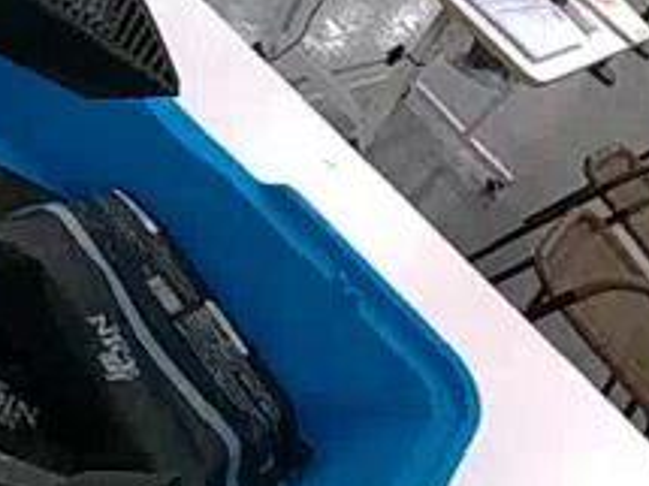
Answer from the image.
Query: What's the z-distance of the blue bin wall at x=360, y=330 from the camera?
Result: around 25.0 centimeters
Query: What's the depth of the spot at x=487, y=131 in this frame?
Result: around 255.9 centimeters
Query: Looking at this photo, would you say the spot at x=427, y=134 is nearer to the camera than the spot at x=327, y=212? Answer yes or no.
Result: no
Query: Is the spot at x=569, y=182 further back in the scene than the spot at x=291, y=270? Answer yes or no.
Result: yes
